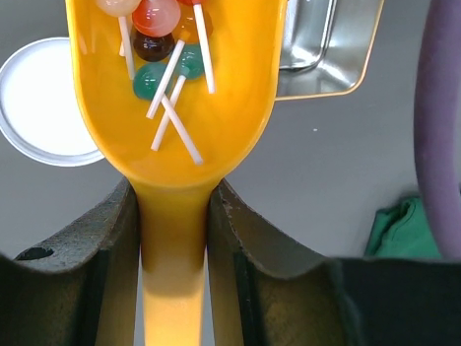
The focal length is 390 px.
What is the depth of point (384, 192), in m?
0.349
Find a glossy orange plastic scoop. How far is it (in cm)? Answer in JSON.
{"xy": [226, 121], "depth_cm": 12.7}
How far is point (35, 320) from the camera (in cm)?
4.6
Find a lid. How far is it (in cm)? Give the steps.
Position in the image: (34, 106)
Edge pixels: (22, 48), (56, 164)
Apparent span = √((56 − 22)² + (164 − 48)²) = 121 px
Actual span ≈ 7.8 cm
Depth = focal length × actual span ÷ apparent span = 390 × 7.8 ÷ 121 = 25.1 cm
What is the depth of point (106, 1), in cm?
10.9
